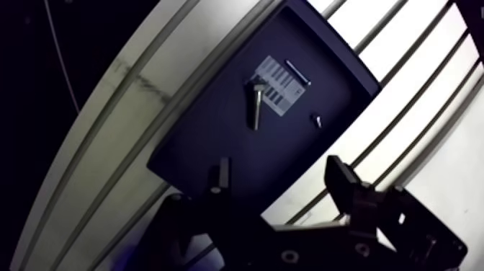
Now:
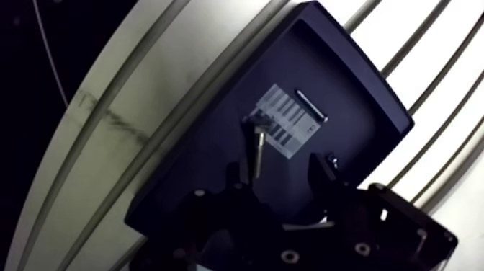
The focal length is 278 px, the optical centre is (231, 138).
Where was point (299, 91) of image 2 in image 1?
[288, 61]
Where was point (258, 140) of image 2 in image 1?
[257, 97]
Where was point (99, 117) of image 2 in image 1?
[130, 80]
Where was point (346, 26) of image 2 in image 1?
[324, 13]
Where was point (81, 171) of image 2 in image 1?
[110, 127]
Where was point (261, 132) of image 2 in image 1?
[258, 91]
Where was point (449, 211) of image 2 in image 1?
[428, 178]
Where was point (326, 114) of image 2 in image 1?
[309, 79]
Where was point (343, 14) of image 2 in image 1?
[320, 4]
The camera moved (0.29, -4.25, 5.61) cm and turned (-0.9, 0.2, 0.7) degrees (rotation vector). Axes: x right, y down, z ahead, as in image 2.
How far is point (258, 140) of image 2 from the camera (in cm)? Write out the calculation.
Match in image 1: (257, 97)
Lens distortion: small
Without the rotation = (257, 97) rotated by (0.9, -0.2, -0.7) degrees = (256, 92)
Shift in y = 92 - 140 = -48 px
Pixels from centre = 92 - 138 = -46 px
Depth = (focal length · move down - pixels from centre · move ahead) / shift = (278 · (-4.25) - (-46) · 5.61) / (-48) = (-1181.5 - (-258.06)) / (-48) = -923.44 / (-48) = 19.2 cm
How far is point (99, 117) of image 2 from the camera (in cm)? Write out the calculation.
Match in image 1: (130, 80)
Lens distortion: too large to triangulate
Depth by eye ≈ 20.1 cm
